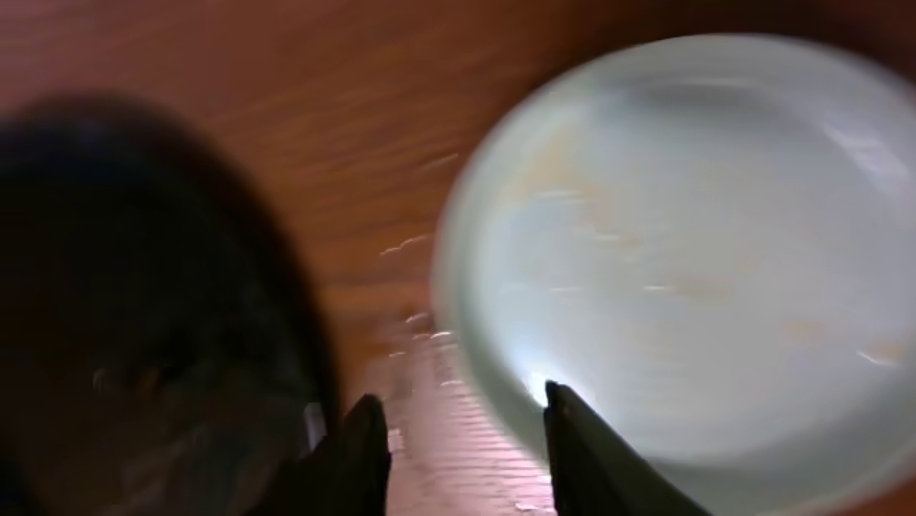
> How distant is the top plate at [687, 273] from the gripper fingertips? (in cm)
Approximately 14 cm.
